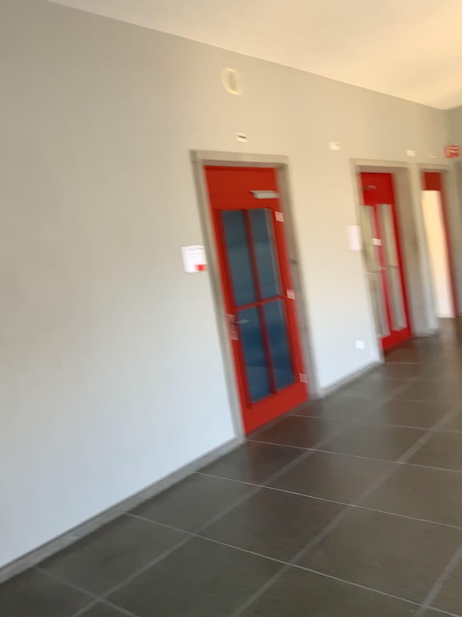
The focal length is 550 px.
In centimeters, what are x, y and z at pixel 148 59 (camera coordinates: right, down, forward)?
(-62, -186, 405)

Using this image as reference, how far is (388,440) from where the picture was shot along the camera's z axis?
4.19 meters

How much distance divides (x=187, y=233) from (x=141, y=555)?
2.34 m

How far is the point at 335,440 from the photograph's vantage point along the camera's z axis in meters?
4.35

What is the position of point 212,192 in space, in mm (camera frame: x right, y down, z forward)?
(-154, -972, 4563)

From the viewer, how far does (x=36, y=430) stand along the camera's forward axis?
10.6ft

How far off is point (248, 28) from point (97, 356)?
287cm

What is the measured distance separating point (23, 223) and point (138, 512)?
1978mm

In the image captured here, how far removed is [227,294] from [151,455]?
4.85 ft

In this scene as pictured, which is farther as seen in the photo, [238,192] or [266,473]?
[238,192]

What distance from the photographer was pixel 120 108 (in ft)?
12.6

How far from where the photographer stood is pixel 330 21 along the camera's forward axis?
4259 mm

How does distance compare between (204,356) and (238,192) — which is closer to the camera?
(204,356)

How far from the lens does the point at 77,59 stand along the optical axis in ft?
11.7

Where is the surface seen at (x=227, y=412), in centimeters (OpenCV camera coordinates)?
(-3, 87, 457)

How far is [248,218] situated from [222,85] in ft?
3.81

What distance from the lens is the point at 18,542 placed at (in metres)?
3.13

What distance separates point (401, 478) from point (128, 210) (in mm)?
2570

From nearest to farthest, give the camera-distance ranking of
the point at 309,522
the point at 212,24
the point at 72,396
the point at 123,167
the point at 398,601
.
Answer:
the point at 398,601 → the point at 309,522 → the point at 72,396 → the point at 123,167 → the point at 212,24

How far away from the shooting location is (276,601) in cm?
249

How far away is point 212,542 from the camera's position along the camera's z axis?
3.08 meters

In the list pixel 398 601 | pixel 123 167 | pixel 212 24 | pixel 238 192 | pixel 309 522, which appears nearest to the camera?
pixel 398 601

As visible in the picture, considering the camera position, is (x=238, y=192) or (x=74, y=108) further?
(x=238, y=192)
